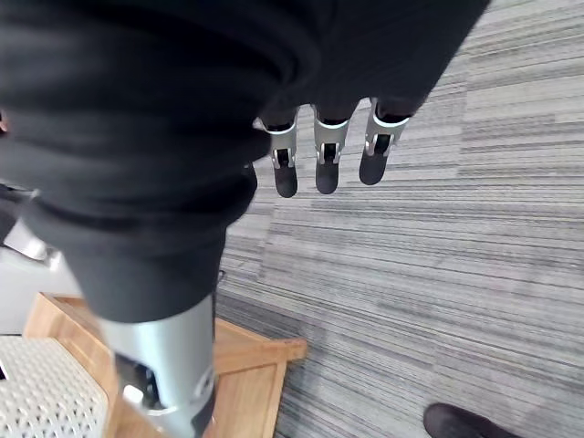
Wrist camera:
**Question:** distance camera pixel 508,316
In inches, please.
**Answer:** 18.4

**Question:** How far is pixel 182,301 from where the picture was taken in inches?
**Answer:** 2.5

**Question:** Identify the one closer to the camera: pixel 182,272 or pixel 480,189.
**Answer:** pixel 182,272

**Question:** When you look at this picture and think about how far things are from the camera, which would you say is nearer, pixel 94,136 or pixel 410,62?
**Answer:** pixel 94,136

